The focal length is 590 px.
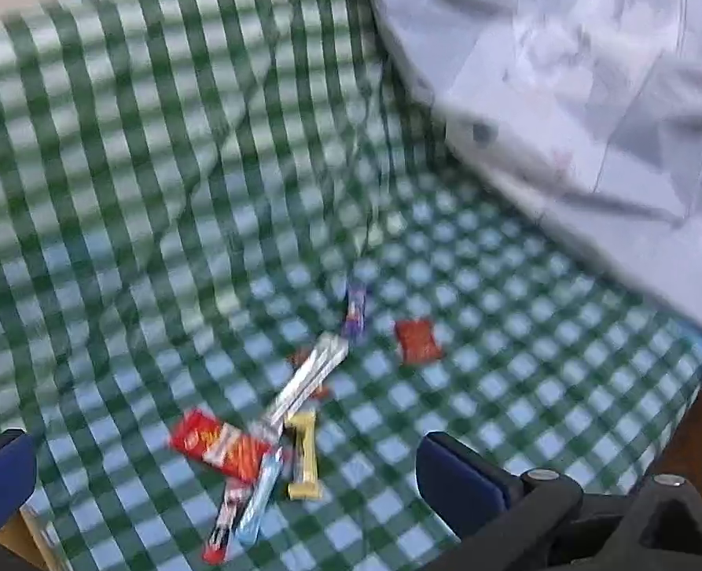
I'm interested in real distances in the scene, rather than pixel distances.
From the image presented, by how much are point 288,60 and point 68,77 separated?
33.6 cm

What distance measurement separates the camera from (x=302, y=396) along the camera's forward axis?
28.44 inches

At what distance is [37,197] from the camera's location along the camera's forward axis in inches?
26.07

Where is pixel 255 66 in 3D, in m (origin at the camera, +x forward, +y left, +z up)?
(0.810, 0.131, 0.322)

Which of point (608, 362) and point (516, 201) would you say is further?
point (516, 201)

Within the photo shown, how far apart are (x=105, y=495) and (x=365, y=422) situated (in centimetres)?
32.5

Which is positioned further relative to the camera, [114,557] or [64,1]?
[64,1]

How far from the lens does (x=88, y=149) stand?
27.11 inches

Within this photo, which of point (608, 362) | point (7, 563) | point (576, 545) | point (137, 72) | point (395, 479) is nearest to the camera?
point (7, 563)

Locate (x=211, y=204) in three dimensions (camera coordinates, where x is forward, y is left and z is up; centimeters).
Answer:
(82.2, 19.9, 11.8)

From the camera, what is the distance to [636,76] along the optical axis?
3.060ft

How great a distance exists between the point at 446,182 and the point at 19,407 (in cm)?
82.3

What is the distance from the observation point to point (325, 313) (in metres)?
0.836

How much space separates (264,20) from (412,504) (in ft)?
2.257

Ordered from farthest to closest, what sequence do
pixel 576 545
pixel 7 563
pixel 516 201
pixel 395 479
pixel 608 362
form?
pixel 516 201, pixel 608 362, pixel 395 479, pixel 576 545, pixel 7 563

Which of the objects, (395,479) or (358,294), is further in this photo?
(358,294)

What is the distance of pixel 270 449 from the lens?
668 mm

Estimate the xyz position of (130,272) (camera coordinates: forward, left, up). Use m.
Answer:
(0.753, 0.298, 0.018)

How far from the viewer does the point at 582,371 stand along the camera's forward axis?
775mm

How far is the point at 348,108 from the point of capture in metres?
0.937

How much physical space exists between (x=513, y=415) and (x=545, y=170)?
1.450 ft

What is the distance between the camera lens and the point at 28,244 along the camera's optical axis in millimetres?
669

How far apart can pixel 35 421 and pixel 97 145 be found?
0.373 meters
